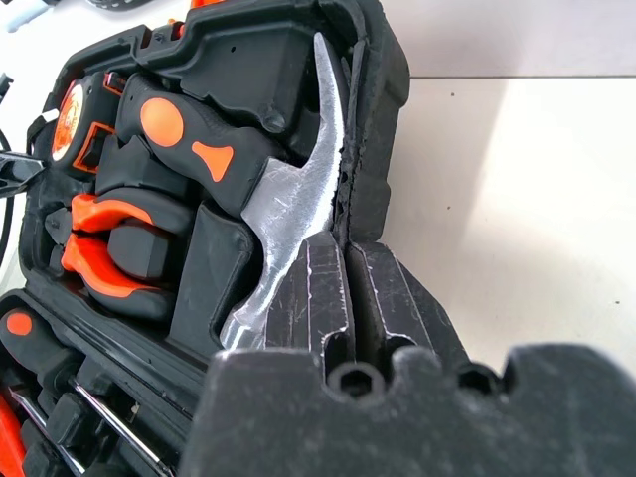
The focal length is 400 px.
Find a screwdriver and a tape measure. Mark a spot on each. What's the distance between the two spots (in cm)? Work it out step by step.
Screwdriver: at (27, 337), depth ≈ 20.5 cm
Tape measure: at (89, 106), depth ≈ 19.8 cm
Offset in the image plane ≈ 12.5 cm
Depth offset = 20.5 - 19.8 = 0.7 cm
Distance = √(offset in the image plane² + depth offset²) = √(12.5² + 0.7²) = 12.5 cm
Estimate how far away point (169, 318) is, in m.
0.142
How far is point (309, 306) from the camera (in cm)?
6.7
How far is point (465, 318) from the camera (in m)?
0.121
